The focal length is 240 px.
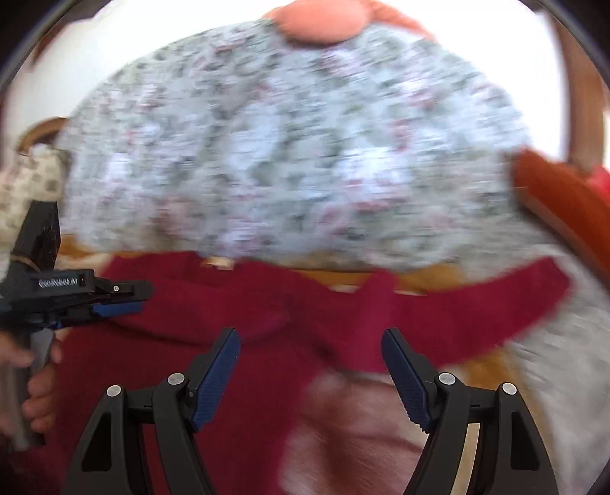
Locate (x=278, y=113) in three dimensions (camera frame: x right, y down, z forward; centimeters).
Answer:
(-5.2, -28.9, 36.2)

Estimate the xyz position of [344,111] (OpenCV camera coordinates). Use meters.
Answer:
(0.068, -0.287, 0.350)

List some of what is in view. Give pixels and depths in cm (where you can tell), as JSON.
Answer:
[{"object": "orange cushion", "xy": [564, 198]}, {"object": "chest", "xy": [244, 316], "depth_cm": 27.9}, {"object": "sweater", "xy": [236, 380], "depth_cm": 19.9}]

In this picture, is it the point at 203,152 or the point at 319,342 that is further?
the point at 203,152

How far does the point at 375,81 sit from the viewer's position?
0.320 m

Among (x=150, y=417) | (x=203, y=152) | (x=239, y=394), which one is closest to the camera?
(x=150, y=417)

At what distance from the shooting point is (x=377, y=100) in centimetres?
33.4

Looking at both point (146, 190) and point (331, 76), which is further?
point (146, 190)

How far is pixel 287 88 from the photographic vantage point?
0.344 m

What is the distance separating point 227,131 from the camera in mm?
376

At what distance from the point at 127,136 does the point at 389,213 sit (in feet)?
2.066

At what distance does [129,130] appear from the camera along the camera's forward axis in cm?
37.8

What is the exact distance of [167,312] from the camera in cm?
27.3

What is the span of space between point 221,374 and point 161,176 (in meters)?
0.477

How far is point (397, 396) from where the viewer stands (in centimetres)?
19.1

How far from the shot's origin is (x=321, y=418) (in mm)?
177

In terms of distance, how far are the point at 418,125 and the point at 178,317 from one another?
499 mm

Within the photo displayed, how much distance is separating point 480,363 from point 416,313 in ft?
0.355
